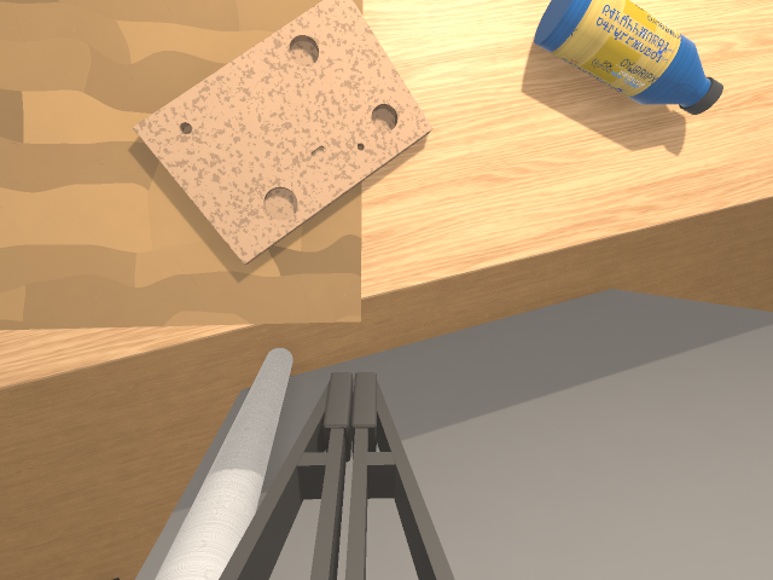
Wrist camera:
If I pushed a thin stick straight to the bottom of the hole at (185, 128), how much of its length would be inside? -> 9 millimetres.
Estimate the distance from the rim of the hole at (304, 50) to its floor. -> 8 millimetres.
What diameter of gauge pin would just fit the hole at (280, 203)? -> 28 millimetres.
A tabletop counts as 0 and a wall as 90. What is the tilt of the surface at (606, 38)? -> 40°.
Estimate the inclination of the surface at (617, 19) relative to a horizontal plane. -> 12°.
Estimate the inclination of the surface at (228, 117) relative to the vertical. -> 90°.
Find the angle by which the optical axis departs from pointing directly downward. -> 12°.
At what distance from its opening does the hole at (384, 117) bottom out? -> 11 millimetres.
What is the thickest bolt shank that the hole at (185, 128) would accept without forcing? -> 9 millimetres.
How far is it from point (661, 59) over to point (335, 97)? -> 281 millimetres.
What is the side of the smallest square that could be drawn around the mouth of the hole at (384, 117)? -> 23 millimetres.
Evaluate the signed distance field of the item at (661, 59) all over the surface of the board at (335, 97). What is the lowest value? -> 122 millimetres.
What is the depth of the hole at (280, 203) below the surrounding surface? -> 7 millimetres.
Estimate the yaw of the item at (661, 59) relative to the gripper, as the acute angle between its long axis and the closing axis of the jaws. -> 20°.
